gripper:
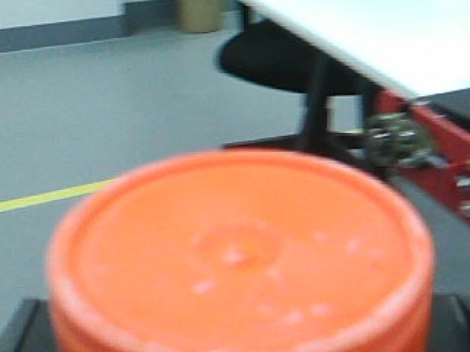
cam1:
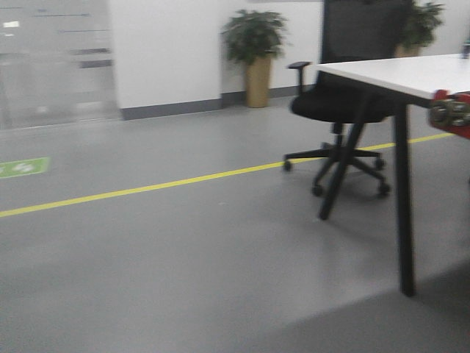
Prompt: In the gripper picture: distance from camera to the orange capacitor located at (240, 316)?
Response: 77 millimetres

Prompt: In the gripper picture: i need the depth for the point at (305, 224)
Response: 90 millimetres

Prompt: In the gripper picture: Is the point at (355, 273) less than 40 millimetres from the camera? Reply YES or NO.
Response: NO

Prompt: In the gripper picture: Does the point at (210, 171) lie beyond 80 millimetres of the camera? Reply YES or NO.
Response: YES

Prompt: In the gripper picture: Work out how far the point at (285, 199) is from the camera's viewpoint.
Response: 94 millimetres

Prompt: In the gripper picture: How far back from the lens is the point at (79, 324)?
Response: 78 millimetres

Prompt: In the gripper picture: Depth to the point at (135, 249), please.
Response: 87 millimetres

